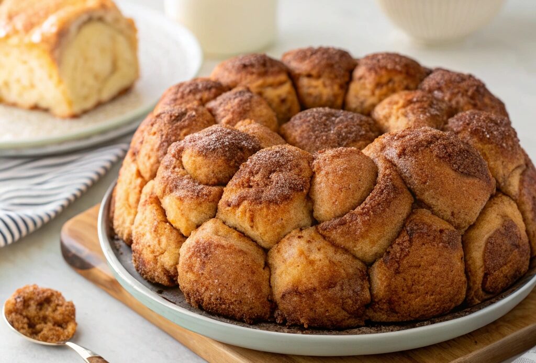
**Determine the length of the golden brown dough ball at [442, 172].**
5.7 cm

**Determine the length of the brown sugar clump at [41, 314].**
4.0 cm

